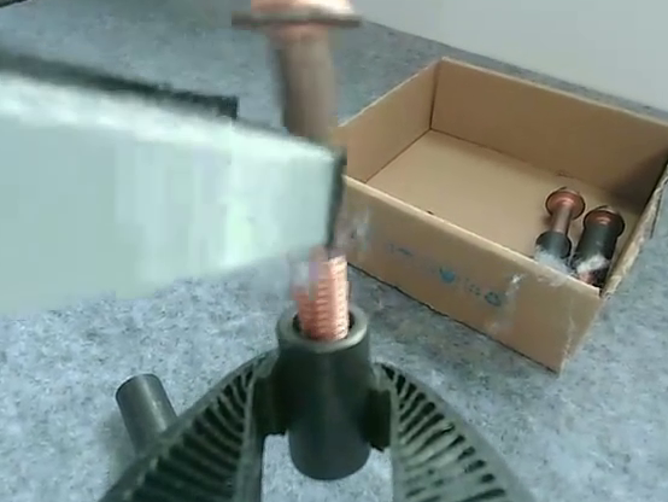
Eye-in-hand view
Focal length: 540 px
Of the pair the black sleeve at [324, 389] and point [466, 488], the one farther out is the black sleeve at [324, 389].
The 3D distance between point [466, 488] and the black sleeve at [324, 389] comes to 3 cm.
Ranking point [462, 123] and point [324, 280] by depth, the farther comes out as point [462, 123].
